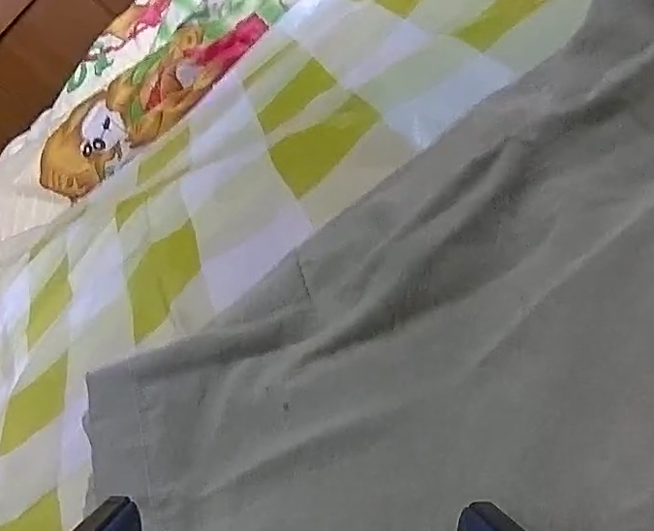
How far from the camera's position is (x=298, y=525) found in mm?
173

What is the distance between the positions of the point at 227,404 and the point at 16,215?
710 mm

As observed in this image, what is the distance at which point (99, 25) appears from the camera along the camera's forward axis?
2115 millimetres

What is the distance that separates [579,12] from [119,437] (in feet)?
0.811

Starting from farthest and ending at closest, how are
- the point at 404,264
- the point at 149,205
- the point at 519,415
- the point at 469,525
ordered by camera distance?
the point at 149,205
the point at 404,264
the point at 519,415
the point at 469,525

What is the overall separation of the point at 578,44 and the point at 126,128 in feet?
1.868

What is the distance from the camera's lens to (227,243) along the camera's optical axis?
0.338 m

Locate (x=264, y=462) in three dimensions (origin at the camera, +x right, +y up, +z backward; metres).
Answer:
(-0.017, -0.055, -0.197)

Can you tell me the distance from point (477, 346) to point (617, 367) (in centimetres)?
3.9

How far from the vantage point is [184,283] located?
0.341 meters

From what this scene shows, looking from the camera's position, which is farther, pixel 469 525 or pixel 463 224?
pixel 463 224

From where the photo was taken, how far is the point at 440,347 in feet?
0.636

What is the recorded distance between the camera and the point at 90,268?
1.458ft

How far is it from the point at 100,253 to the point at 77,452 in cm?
15.9

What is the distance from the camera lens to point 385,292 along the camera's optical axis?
211 mm

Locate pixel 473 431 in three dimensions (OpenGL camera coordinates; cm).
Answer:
(3.5, -3.8, -16.4)

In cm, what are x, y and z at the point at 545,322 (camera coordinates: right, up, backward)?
(5.4, -1.3, -17.2)

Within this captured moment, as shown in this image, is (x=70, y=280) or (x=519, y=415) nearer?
(x=519, y=415)

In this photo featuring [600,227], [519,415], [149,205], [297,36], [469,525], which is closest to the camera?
[469,525]

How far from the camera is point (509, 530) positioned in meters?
0.117

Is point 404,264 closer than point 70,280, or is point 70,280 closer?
point 404,264

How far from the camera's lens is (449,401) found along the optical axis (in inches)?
6.86

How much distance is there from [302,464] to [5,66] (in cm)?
227.0
